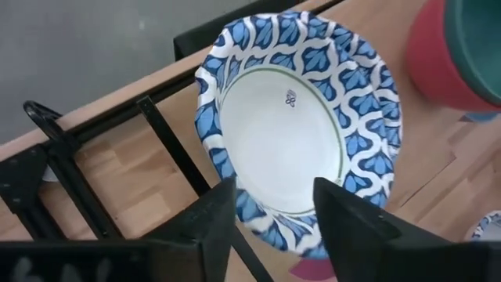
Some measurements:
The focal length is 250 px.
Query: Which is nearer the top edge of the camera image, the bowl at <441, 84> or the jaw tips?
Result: The bowl at <441, 84> is closer to the top edge than the jaw tips.
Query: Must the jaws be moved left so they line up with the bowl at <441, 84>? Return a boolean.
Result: false
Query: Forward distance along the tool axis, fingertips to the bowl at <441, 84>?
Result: About 15.2cm, forward only.
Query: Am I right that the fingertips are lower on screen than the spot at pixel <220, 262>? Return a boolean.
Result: False.
